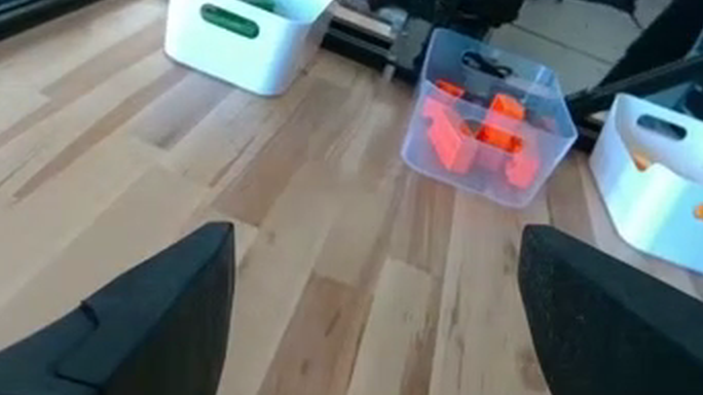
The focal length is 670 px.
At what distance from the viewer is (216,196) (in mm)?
468

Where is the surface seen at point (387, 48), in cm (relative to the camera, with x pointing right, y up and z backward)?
(4.4, 18.4, -80.8)

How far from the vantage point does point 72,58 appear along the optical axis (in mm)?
555

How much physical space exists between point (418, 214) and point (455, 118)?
0.300 ft

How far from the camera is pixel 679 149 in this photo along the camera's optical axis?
74.8cm

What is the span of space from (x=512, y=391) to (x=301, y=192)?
20.5 centimetres

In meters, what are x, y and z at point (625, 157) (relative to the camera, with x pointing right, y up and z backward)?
(0.263, 0.039, -0.645)

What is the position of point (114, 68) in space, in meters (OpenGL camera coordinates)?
(-0.207, 0.112, -0.565)

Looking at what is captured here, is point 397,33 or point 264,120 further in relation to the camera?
point 397,33

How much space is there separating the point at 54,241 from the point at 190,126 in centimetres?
17.7

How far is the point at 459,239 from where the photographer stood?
1.733ft

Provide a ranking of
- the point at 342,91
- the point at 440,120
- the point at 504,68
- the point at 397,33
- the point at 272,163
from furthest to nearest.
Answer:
1. the point at 397,33
2. the point at 504,68
3. the point at 342,91
4. the point at 440,120
5. the point at 272,163

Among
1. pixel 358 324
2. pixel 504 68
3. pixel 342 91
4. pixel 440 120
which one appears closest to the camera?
pixel 358 324

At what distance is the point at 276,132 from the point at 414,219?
0.140 m

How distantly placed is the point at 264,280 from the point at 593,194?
0.404 metres

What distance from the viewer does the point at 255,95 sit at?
2.018 ft

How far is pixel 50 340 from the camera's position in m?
0.066

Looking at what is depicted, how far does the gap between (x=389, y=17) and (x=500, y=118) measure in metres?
0.403

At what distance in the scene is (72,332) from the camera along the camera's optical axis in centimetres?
6.8

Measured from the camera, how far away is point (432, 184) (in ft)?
1.929

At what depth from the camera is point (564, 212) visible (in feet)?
2.052

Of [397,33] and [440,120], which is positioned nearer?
[440,120]

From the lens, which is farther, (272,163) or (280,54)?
(280,54)
